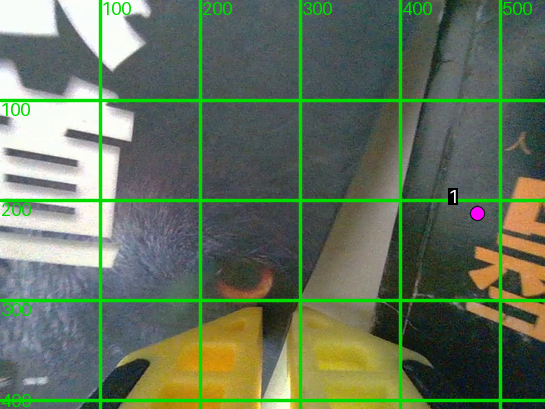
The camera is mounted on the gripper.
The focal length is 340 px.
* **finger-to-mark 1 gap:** 5.9 centimeters
